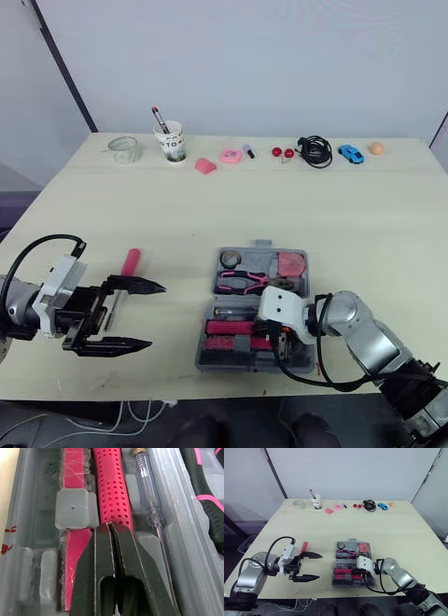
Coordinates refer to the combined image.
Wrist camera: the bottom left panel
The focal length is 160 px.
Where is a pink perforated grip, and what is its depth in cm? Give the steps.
Location: (112, 490)
Endpoints: (98, 487), (125, 484)
Size in pixels = sqrt((125 - 98)**2 + (487 - 484)**2) = 27 px
Real size ~ 2.0 cm
Distance from the camera = focal length * real size / size in pixels = 160 * 2.0 / 27 = 11.9 cm
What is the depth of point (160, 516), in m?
0.112
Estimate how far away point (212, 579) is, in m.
0.092
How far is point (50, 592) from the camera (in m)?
0.093
